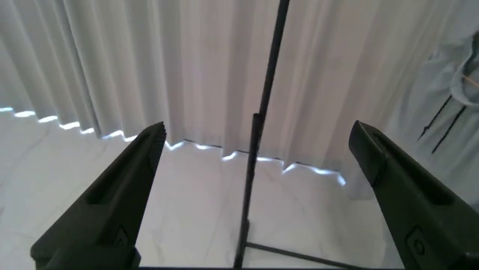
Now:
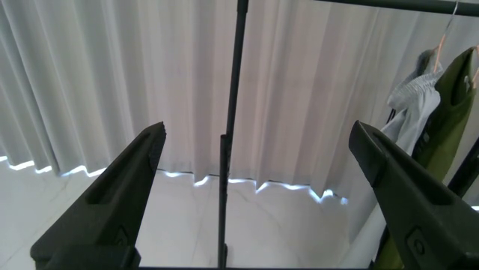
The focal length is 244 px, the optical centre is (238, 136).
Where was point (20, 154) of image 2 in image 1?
[68, 114]
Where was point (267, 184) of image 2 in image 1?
[295, 165]
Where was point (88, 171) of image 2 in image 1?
[125, 136]
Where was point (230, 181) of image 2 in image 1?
[257, 159]
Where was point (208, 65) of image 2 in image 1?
[246, 39]
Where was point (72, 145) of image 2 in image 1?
[111, 111]
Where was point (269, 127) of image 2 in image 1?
[304, 108]
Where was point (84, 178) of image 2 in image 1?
[121, 142]
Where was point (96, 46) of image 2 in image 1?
[136, 14]
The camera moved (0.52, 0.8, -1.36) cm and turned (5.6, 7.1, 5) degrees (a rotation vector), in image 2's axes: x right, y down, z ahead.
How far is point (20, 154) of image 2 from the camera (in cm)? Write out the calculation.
In image 1: (68, 114)
Lens distortion: small
Without the rotation = (68, 114) rotated by (-5.6, -7.1, -5) degrees = (18, 155)
Shift in x = 18 − 20 = -2 px, too small to triangulate
Estimated depth ≈ 159.7 cm
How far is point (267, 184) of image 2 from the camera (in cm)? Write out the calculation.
In image 1: (295, 165)
Lens distortion: small
Without the rotation = (295, 165) rotated by (-5.6, -7.1, -5) degrees = (268, 185)
Shift in x = 268 − 267 = 1 px, too small to triangulate
Estimated depth ≈ 167.4 cm
